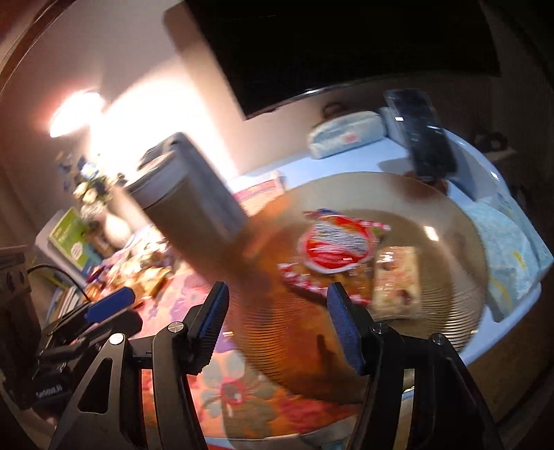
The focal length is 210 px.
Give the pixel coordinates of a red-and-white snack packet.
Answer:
(334,248)

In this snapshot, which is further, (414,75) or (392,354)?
(414,75)

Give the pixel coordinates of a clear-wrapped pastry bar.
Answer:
(398, 282)

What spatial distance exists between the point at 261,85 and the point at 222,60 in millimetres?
99

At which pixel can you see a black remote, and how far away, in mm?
[422, 138], 234 mm

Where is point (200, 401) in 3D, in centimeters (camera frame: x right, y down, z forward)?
(-8.6, 19.8, 17.7)

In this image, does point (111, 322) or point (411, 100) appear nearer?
point (111, 322)

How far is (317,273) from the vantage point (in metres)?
0.21

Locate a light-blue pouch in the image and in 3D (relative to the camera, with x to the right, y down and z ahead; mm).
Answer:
(346,135), at (167, -222, 439)

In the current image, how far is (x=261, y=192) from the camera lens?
45.0 cm

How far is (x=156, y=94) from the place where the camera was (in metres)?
0.41

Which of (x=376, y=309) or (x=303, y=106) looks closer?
(x=376, y=309)

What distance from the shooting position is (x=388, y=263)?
191 millimetres

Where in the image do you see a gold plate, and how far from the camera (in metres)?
(447, 301), 0.153 metres

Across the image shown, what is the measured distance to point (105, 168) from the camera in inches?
19.50

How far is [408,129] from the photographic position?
24.3 centimetres

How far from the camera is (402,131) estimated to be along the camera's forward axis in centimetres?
24.7

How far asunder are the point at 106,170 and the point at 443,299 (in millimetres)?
826

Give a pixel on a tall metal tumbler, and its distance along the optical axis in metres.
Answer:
(194,215), 0.214 metres

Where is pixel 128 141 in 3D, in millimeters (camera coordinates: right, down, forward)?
(-426, -260, 471)

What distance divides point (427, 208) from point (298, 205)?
16.9cm

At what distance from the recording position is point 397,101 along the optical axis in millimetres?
245

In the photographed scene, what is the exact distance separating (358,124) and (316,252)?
37.4 centimetres
